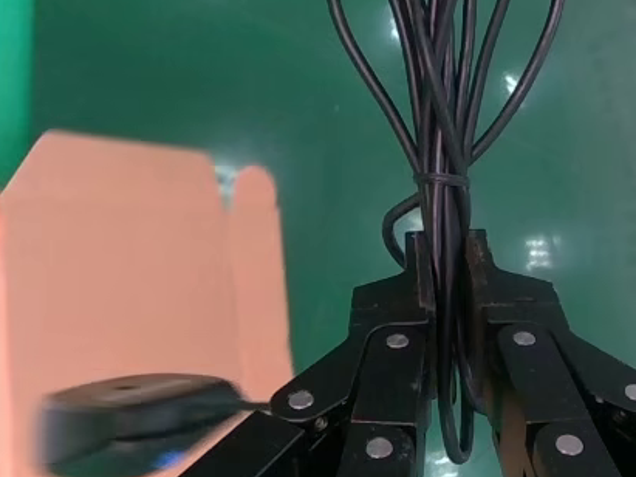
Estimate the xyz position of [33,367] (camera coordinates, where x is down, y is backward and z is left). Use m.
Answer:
(0.083, -0.455, 0.179)

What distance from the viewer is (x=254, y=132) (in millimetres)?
718

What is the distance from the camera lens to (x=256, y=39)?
753 mm

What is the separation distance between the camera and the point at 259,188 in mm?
579

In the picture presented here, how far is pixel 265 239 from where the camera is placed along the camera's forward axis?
57.5 centimetres

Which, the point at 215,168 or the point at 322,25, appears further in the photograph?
the point at 322,25

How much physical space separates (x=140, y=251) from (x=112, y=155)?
0.234 ft

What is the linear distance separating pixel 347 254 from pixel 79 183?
342mm

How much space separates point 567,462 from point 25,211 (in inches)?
17.65

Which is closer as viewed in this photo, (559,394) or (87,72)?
(559,394)

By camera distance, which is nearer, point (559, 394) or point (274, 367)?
point (559, 394)

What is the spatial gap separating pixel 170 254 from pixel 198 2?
1.029ft

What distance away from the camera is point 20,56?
0.567m

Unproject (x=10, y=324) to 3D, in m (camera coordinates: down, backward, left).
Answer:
(0.054, -0.452, 0.192)

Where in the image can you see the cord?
(449, 24)

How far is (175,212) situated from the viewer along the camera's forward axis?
20.82 inches

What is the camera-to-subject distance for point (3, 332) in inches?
17.78

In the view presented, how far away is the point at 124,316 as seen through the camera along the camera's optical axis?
493 millimetres
